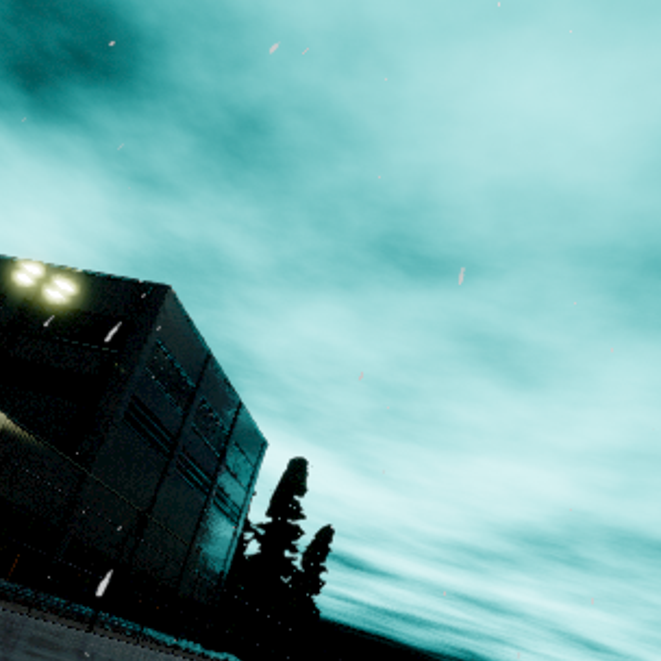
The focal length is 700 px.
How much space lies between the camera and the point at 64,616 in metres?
15.4

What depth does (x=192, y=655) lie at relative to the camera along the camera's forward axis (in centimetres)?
2225

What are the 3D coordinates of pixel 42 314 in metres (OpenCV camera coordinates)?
(-15.48, -0.96, 36.16)

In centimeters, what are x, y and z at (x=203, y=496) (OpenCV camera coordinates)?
(-852, 1065, 4634)

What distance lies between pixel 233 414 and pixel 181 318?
501 inches

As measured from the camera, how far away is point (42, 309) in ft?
119

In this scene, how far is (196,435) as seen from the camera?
43362mm

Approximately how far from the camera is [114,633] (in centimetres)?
1690

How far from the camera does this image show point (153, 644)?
19218 millimetres

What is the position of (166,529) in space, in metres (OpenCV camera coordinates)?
(-9.66, 11.28, 40.96)

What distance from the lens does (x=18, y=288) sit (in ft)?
121

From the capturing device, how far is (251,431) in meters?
53.4

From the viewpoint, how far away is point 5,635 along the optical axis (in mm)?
6762
